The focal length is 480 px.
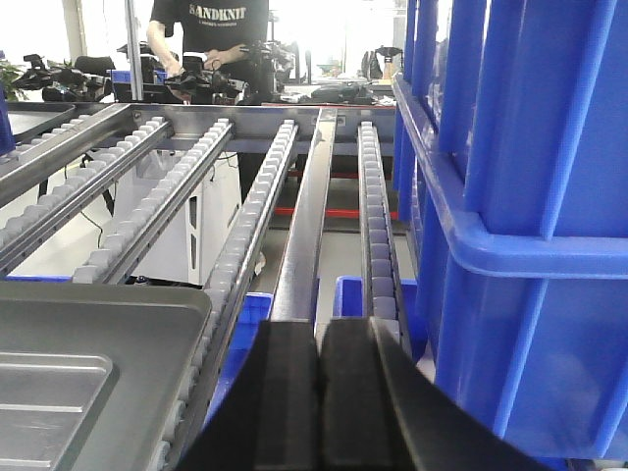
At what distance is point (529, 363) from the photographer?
11.07 inches

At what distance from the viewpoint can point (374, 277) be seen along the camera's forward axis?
532mm

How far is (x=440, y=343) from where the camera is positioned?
13.14 inches

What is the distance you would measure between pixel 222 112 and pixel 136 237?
55.6cm

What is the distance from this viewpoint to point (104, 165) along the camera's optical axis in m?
0.840

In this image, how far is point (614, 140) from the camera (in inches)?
9.15

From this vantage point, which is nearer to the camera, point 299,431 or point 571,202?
point 299,431

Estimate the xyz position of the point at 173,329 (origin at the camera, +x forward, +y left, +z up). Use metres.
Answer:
(0.400, 0.116, -0.091)

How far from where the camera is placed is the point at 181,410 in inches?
14.76

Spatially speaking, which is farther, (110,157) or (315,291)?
(110,157)

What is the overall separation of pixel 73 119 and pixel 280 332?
3.787 feet

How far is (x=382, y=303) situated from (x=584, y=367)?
0.223 meters

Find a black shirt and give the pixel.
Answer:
[211,30]

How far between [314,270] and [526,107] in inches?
12.16

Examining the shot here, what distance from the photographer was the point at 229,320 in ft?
1.535

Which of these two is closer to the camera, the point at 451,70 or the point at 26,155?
the point at 451,70

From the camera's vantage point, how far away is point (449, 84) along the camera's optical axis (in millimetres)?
333

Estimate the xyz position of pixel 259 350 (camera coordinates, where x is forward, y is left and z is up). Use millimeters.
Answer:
(96, 11, -26)
